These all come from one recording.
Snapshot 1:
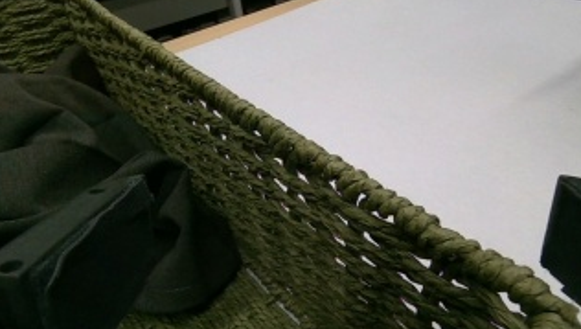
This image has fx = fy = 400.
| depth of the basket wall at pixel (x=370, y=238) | 11.1 cm. |
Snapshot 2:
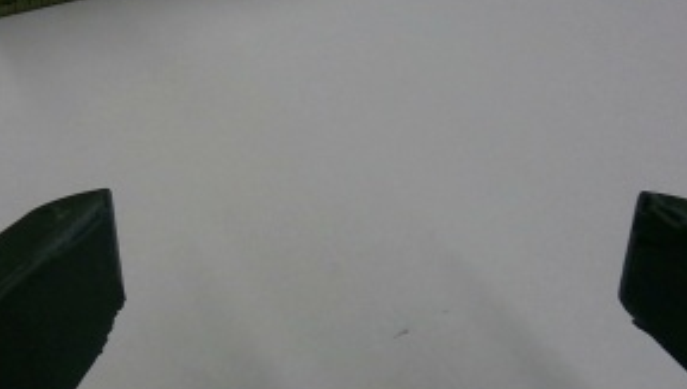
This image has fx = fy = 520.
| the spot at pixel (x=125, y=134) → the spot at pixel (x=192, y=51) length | 7.7 cm. |
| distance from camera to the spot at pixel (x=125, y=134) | 23.9 cm. |
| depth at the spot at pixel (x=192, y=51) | 29.2 cm. |
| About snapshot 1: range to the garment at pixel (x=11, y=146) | 21.2 cm. |
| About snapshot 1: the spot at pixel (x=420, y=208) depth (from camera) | 9.1 cm. |
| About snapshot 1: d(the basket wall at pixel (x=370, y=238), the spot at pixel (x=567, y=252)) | 4.8 cm. |
